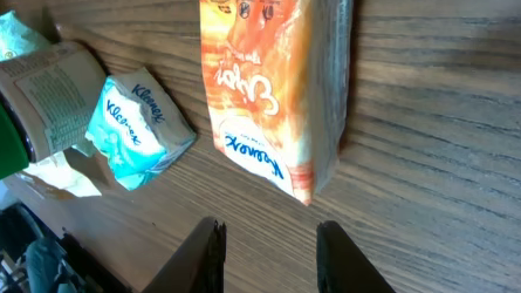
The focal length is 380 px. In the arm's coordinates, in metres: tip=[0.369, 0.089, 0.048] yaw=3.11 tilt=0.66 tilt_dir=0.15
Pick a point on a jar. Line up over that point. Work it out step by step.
Jar: pixel (16, 106)
Going straight down, the gripper lands at: (378, 134)
Offset right in the image ≈ -0.190 m
Offset up in the image ≈ -0.035 m (measured in the arm's xy plane; from this camera angle, the point appears above the landing spot)
Image right, in the arm's axes = (cos(yaw), sin(yaw)) = (cos(3.11), sin(3.11)) = (-1.000, 0.032)
Image up, in the arm's axes = (-sin(yaw), cos(yaw)) = (-0.032, -1.000)
Move = offset right × image right + offset up × image up = -0.190 × (-1.000, 0.032) + (-0.035) × (-0.032, -1.000) = (0.191, 0.029) m
Target = tip + move = (0.369, 0.089) + (0.191, 0.029) = (0.560, 0.118) m
Length of the move = √(0.191² + 0.029²) = 0.193 m
Lined up already (within 0.02 m)? 0.193 ≥ 0.02, so no
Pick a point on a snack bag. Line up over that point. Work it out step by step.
Snack bag: pixel (276, 1)
Going straight down, the gripper lands at: (378, 134)
Offset right in the image ≈ -0.025 m
Offset up in the image ≈ 0.048 m
Image right, in the arm's axes = (cos(yaw), sin(yaw)) = (cos(3.11), sin(3.11)) = (-1.000, 0.032)
Image up, in the arm's axes = (-sin(yaw), cos(yaw)) = (-0.032, -1.000)
Move = offset right × image right + offset up × image up = -0.025 × (-1.000, 0.032) + 0.048 × (-0.032, -1.000) = (0.023, -0.049) m
Target = tip + move = (0.369, 0.089) + (0.023, -0.049) = (0.392, 0.040) m
Length of the move = √(0.023² + (-0.049)²) = 0.054 m
Lined up already (within 0.02 m)? 0.054 ≥ 0.02, so no
